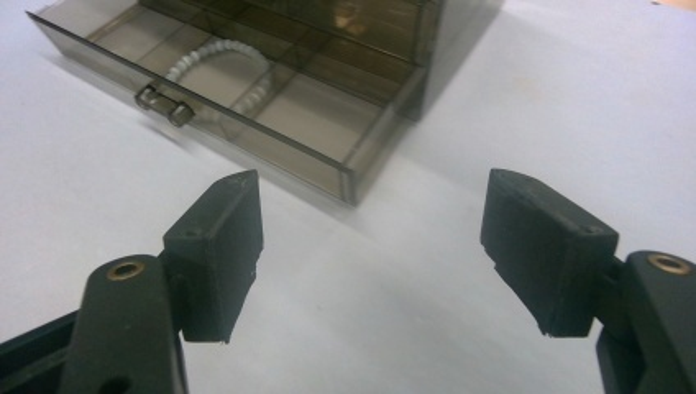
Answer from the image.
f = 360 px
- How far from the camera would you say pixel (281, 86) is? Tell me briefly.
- The picture puts pixel (281, 86) at a depth of 214 millimetres.
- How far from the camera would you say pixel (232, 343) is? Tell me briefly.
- The picture puts pixel (232, 343) at a depth of 139 millimetres.
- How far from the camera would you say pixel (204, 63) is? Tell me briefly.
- The picture puts pixel (204, 63) at a depth of 227 millimetres.
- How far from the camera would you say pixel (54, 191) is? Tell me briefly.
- The picture puts pixel (54, 191) at a depth of 178 millimetres.
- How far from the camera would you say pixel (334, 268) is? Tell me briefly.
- The picture puts pixel (334, 268) at a depth of 156 millimetres.
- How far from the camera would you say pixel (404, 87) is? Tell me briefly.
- The picture puts pixel (404, 87) at a depth of 165 millimetres.
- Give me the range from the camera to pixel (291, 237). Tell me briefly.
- In camera coordinates, pixel (291, 237) has a depth of 164 millimetres.
